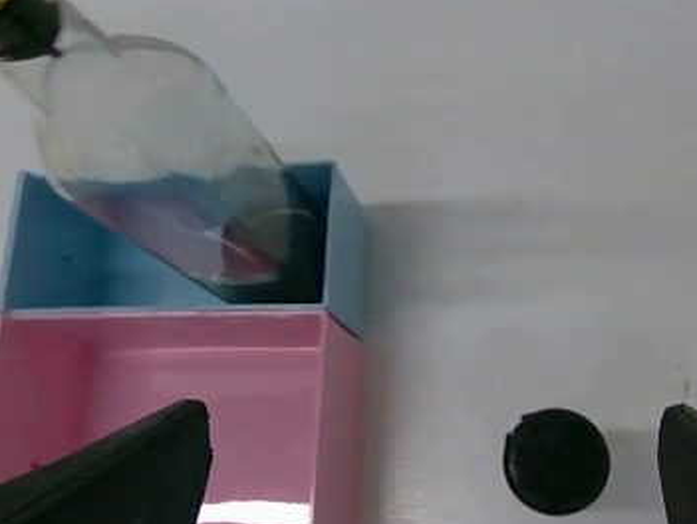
Does the spot at pixel (x=447, y=116) lie beyond 100 cm of the camera? (Y/N)
N
Does the spot at pixel (x=253, y=513) lie beyond 25 cm of the camera? (Y/N)
Y
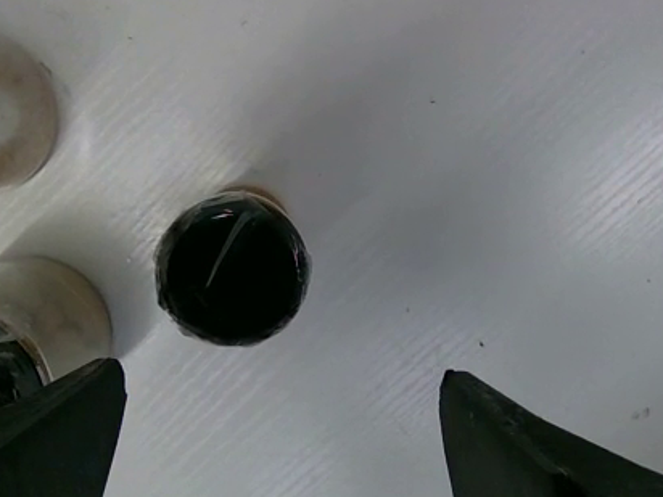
Does the spot at pixel (x=348, y=325) lie beyond 14 cm of the camera? (Y/N)
Y
Does the spot at pixel (x=559, y=105) lie beyond 10 cm of the camera? (Y/N)
Y
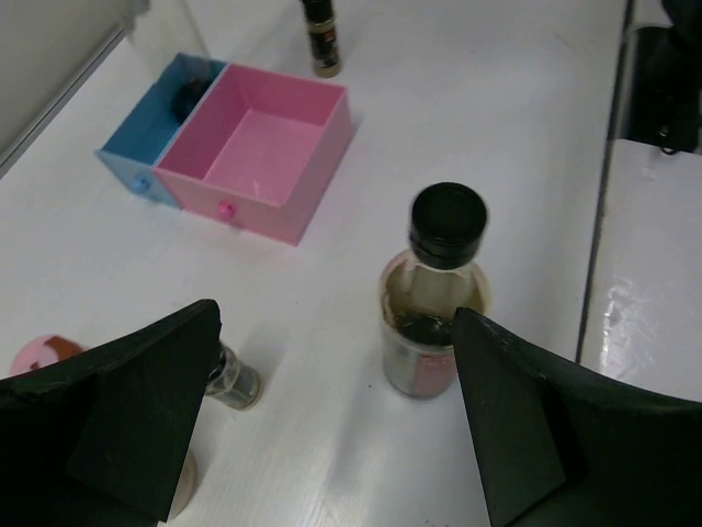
Does the spot at pixel (x=189, y=91) lie beyond 22 cm of the camera? (Y/N)
Y
Does the spot at pixel (x=80, y=103) lie beyond 30 cm of the camera? (Y/N)
Y
